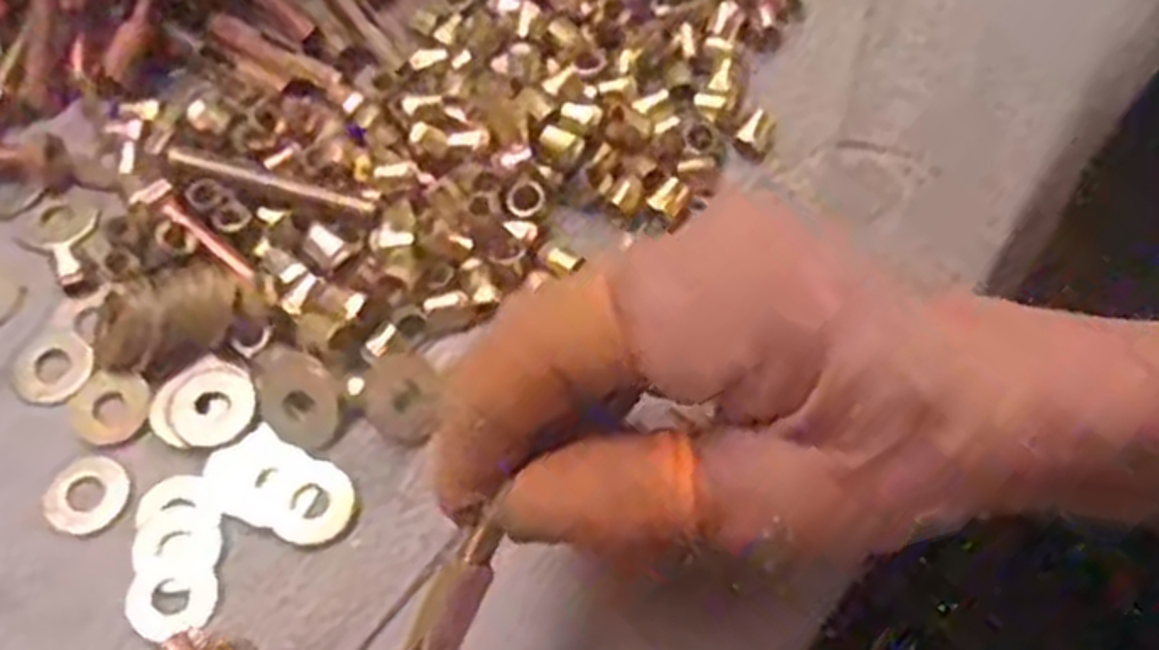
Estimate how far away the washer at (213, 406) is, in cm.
28.5
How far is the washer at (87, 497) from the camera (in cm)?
27.9
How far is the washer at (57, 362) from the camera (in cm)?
29.3
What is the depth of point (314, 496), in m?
0.275
